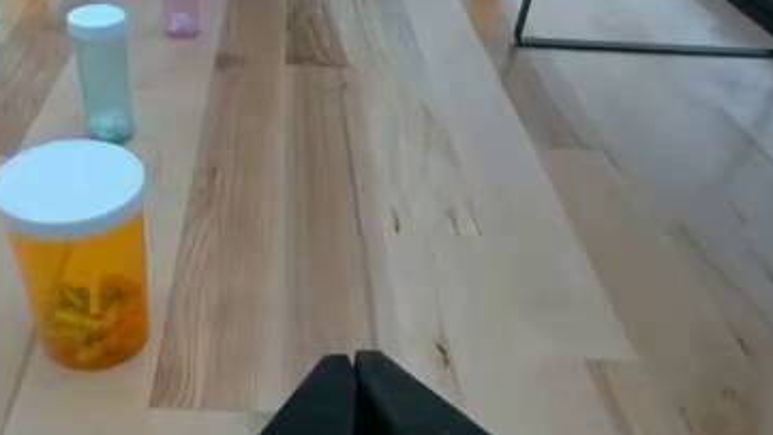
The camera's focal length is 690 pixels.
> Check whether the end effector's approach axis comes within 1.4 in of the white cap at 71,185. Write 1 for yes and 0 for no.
0
